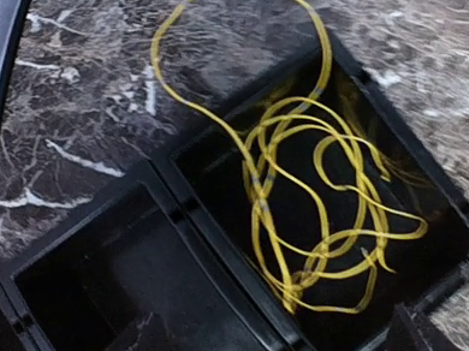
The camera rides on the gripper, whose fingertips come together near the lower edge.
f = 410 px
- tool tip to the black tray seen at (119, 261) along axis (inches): 5.5
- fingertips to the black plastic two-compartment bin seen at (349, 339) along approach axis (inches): 3.9
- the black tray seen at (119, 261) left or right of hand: left
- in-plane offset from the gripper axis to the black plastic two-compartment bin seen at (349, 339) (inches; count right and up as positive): (2.0, -5.7)
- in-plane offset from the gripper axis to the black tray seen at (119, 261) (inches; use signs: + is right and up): (-4.3, -4.6)
